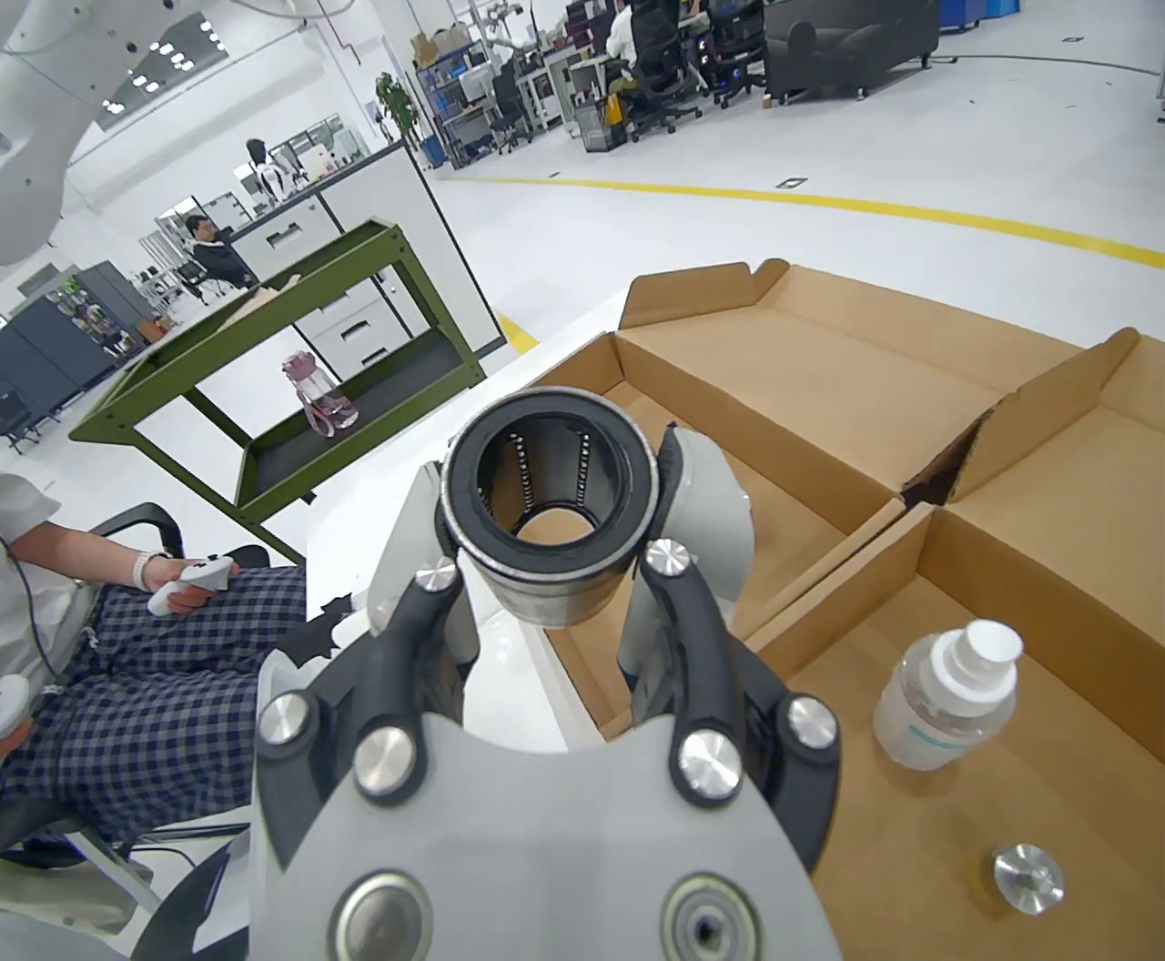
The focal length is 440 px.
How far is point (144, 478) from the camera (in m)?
2.75
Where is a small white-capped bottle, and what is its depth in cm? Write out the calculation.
Pixel: (946, 693)
Edge pixels: (917, 640), (983, 741)
Span in the image = √((983 − 917)² + (741 − 640)²) = 121 px
Physical span ≈ 4.2 cm
Distance = focal length × physical span / span in the image = 440 × 4.2 / 121 = 15.3 cm
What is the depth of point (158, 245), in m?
5.16
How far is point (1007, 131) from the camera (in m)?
1.77
